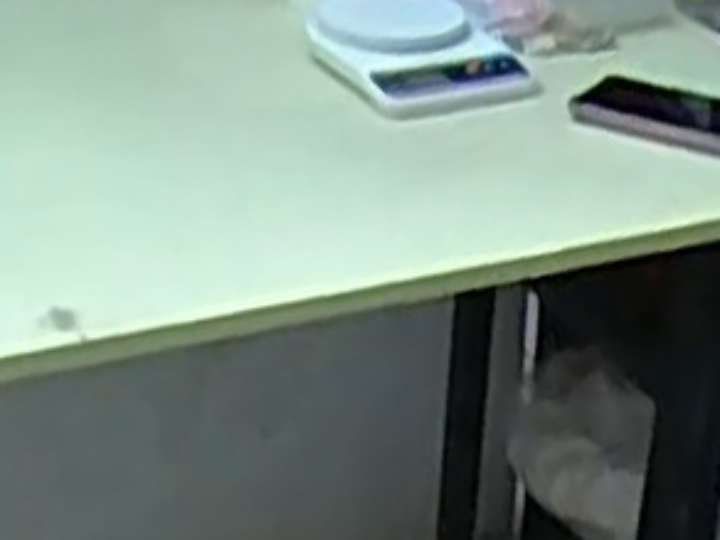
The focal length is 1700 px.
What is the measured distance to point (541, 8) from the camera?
145.0 centimetres

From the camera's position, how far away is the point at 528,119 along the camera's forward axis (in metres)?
1.289

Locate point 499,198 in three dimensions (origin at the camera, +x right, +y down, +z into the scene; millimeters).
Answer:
(107, -55, 1297)

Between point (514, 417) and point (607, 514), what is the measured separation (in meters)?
0.179

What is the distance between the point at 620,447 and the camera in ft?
5.970

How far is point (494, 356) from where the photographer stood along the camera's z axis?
1835 millimetres

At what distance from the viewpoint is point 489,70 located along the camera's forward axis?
1306 millimetres

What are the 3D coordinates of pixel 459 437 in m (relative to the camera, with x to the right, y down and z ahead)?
(0.112, 0.188, 1.899)

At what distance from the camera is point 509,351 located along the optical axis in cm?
185.2

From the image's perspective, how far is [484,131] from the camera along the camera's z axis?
1.277 metres

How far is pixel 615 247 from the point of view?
1.128 m

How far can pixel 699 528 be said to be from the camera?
1866 millimetres

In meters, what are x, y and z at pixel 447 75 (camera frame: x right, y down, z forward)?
(0.067, -0.148, 1.292)

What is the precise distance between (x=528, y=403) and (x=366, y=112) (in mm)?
710
